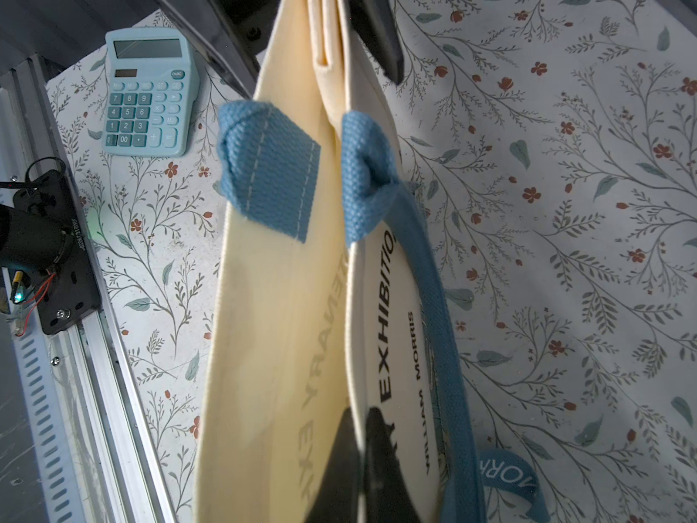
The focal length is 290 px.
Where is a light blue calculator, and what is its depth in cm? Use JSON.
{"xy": [153, 93], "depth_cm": 37.1}
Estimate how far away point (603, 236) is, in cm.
28.6
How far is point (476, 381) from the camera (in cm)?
27.8
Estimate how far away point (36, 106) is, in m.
0.427
